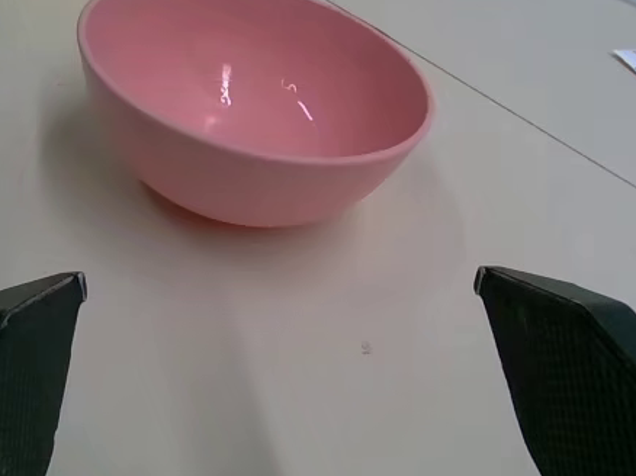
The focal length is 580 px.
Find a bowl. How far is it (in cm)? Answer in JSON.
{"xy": [254, 95], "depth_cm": 27.1}
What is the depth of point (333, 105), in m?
0.267
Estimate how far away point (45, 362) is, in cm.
8.3
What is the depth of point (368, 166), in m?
0.187
